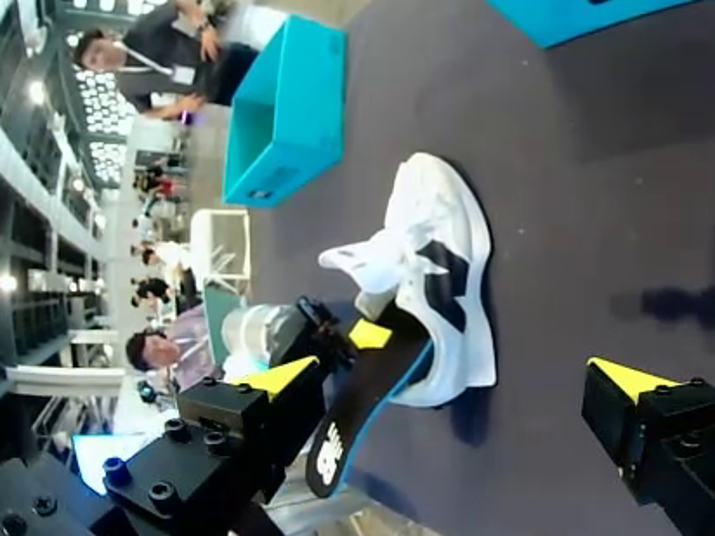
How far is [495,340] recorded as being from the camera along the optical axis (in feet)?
1.247

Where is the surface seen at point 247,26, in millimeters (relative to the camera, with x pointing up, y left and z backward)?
(4049, 2237, -5241)

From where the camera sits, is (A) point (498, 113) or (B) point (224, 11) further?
(B) point (224, 11)

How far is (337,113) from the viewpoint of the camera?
642 mm

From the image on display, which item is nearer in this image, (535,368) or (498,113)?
(535,368)

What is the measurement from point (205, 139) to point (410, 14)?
675.4 centimetres

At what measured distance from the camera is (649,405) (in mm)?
62

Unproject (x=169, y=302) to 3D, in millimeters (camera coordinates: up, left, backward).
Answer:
(-586, 2979, -5158)

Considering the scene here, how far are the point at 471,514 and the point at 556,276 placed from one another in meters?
0.363

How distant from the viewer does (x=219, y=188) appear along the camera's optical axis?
16.849 feet

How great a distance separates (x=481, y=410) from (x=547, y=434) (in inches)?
3.58

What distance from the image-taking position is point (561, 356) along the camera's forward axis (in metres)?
0.313

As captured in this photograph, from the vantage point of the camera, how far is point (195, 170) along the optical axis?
22.104 feet

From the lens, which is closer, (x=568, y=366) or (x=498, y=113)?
(x=568, y=366)

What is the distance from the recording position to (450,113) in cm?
42.6

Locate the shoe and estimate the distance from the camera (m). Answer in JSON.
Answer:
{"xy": [434, 261], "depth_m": 0.368}

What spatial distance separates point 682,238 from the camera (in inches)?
8.24

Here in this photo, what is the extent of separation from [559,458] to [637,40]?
443 millimetres
